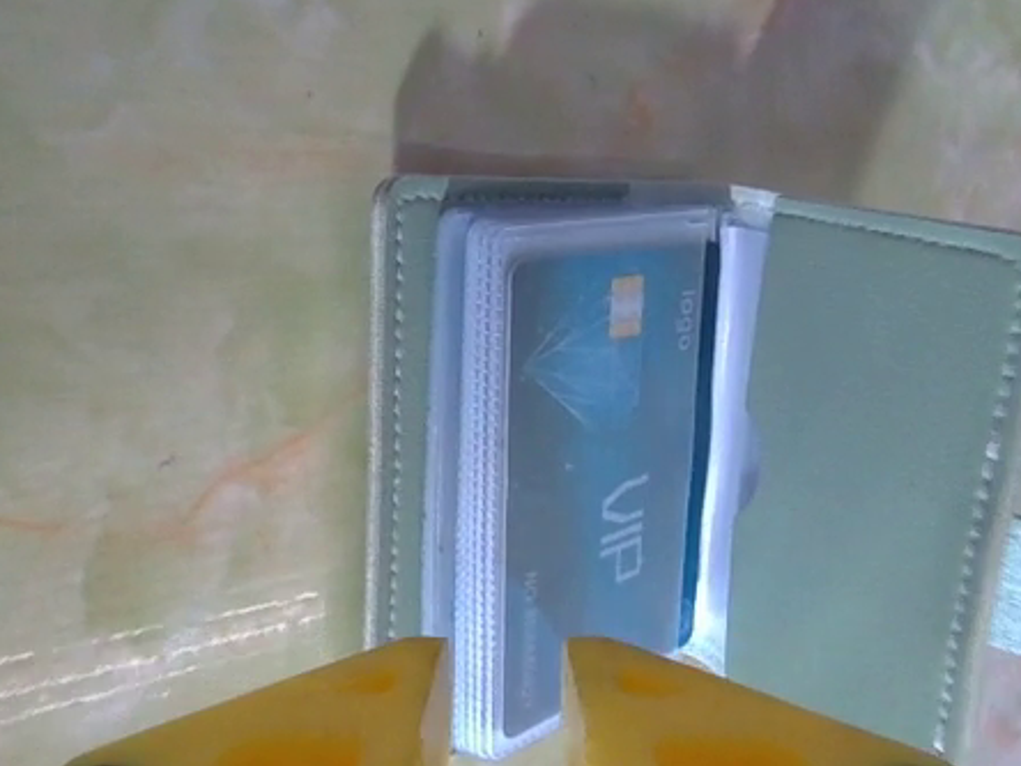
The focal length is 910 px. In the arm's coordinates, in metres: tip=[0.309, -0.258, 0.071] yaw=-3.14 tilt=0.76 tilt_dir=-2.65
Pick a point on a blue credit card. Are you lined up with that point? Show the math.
Blue credit card: pixel (610, 325)
Spot straight below the gripper: (268, 482)
Gap right in the image ≈ 0.056 m
Gap up in the image ≈ 0.021 m
Image right, in the arm's axes = (cos(yaw), sin(yaw)) = (cos(-3.14), sin(-3.14)) = (-1.000, -0.002)
Image up, in the arm's axes = (-sin(yaw), cos(yaw)) = (0.002, -1.000)
Move = gap right * image right + gap up * image up = 0.056 * (-1.000, -0.002) + 0.021 * (0.002, -1.000) = (-0.056, -0.021) m
Target = tip + move = (0.309, -0.258) + (-0.056, -0.021) = (0.253, -0.279) m
Length of the move = sqrt((-0.056)^2 + (-0.021)^2) = 0.060 m
Lined up (within 0.02 m)? 0.060 >= 0.02, so no
